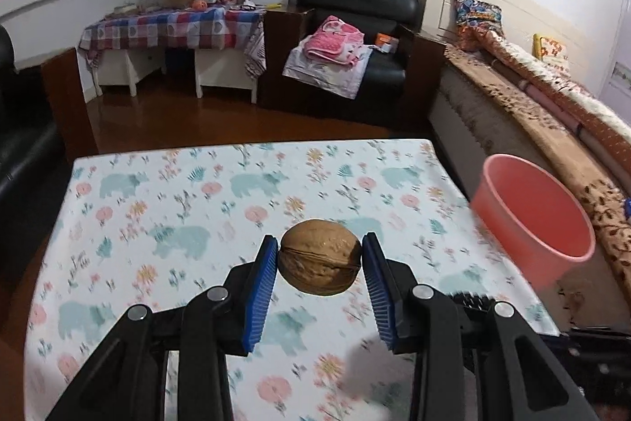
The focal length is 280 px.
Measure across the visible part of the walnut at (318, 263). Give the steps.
Real size: about 3.5 cm
Endpoints: (315, 295), (324, 219)
Size in the image = sqrt((324 - 315)^2 + (295 - 219)^2) = 77 px
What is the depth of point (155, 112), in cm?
136.1
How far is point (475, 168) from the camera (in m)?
0.932
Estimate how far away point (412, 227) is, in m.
0.288
